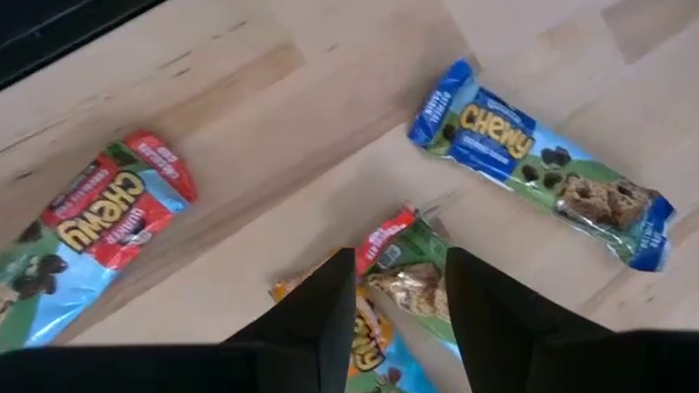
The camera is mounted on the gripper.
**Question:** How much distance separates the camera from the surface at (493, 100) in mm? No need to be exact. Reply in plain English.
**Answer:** The estimated depth of the surface at (493, 100) from the camera is 162 millimeters.

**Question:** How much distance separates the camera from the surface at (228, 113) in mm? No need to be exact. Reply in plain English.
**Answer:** The estimated depth of the surface at (228, 113) from the camera is 161 millimeters.

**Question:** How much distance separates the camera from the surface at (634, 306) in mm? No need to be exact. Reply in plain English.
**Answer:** The estimated depth of the surface at (634, 306) from the camera is 189 millimeters.

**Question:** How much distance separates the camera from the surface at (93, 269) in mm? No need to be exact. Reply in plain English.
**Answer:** The estimated depth of the surface at (93, 269) from the camera is 142 millimeters.

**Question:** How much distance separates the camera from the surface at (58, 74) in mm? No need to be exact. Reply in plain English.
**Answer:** The estimated depth of the surface at (58, 74) from the camera is 152 millimeters.

